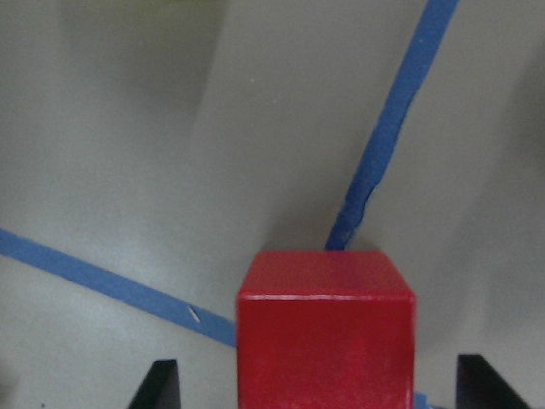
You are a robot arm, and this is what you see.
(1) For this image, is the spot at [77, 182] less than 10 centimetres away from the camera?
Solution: Nope.
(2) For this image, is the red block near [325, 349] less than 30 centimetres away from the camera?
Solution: Yep.
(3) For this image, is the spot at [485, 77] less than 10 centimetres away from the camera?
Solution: Nope.
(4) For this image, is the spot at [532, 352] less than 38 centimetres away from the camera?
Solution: Yep.
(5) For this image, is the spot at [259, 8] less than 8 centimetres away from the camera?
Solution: Nope.
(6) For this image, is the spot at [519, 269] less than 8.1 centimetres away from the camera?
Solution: Nope.
